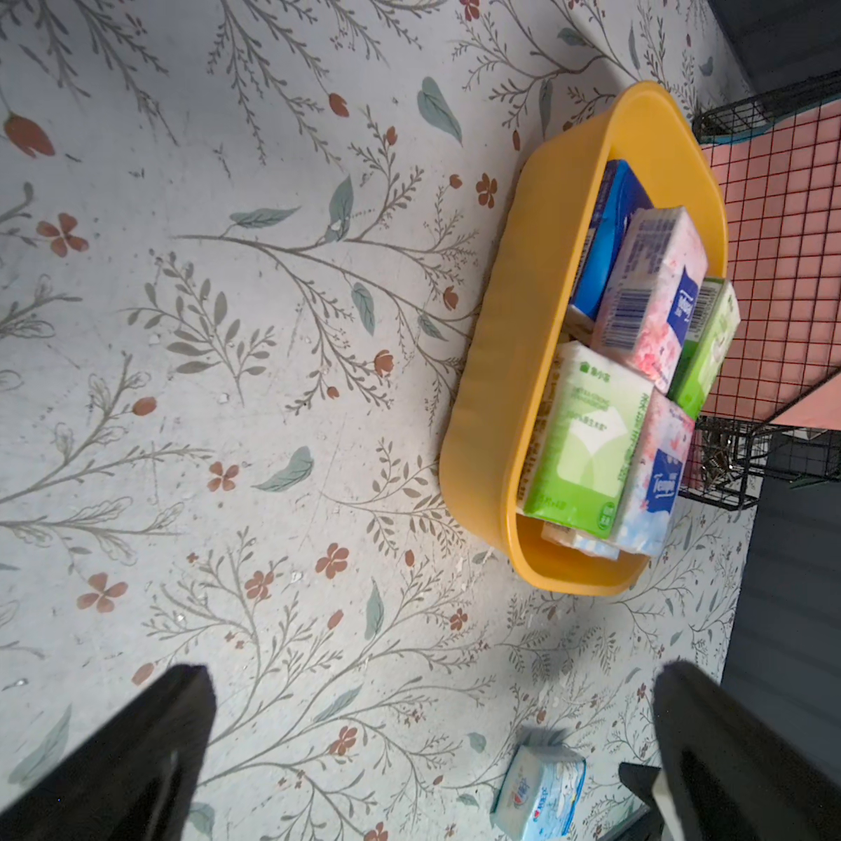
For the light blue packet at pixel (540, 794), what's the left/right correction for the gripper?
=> 8 centimeters right.
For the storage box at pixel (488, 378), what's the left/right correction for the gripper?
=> 3 centimeters right.
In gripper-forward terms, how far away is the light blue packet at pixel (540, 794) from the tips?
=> 12 centimeters.
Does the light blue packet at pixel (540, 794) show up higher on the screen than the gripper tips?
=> No.
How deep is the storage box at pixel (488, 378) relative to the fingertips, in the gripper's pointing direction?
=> 15 centimeters.
